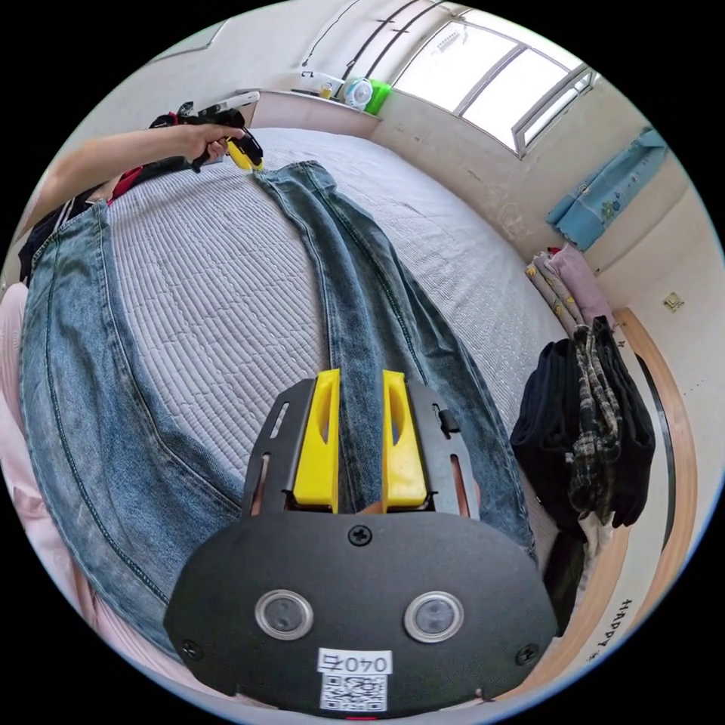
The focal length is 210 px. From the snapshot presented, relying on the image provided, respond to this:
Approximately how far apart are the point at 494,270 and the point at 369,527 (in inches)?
37.43

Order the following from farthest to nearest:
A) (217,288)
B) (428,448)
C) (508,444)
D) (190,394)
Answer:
(508,444), (217,288), (190,394), (428,448)

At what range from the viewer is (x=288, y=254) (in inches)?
11.29

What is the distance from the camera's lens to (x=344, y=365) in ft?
0.805

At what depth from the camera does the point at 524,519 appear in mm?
247

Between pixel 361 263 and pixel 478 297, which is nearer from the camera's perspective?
pixel 361 263

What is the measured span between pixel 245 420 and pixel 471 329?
1.488 ft

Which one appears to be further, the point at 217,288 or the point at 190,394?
the point at 217,288

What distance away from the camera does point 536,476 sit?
0.312m

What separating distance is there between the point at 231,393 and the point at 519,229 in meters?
1.971

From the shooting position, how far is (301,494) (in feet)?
0.193

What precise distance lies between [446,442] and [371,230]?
0.409m

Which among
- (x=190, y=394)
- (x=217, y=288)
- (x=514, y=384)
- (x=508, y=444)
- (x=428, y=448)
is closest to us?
(x=428, y=448)

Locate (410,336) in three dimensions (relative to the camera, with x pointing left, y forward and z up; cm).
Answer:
(-6.6, 30.0, 4.9)

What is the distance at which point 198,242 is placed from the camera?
232mm

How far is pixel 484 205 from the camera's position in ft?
3.937

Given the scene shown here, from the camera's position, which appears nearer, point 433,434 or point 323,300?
point 433,434

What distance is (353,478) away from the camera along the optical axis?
0.192 m

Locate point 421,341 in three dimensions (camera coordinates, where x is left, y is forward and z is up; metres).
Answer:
(-0.085, 0.315, 0.043)

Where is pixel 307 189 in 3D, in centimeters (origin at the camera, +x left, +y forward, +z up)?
(13.5, 38.3, 42.6)

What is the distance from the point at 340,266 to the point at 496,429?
356 millimetres

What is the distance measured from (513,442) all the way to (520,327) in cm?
44.1

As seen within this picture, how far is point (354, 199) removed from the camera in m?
0.495
